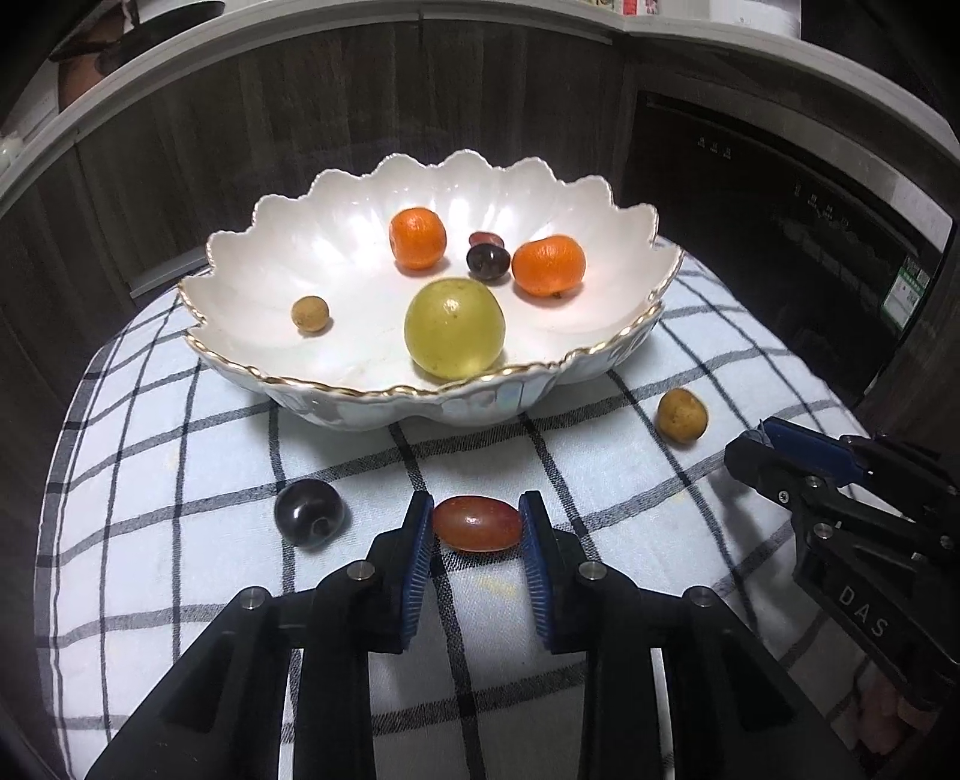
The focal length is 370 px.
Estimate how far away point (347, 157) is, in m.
0.46
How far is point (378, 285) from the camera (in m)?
0.24
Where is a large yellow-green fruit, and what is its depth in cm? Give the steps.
Position in the image: (455, 329)
Opposite edges: (404, 328), (504, 328)
Apparent size = 504 - 404 = 100 px
True size ≈ 4.5 cm
Depth = focal length · true size / apparent size = 370 · 4.5 / 100 = 16.6 cm
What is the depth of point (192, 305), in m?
0.14
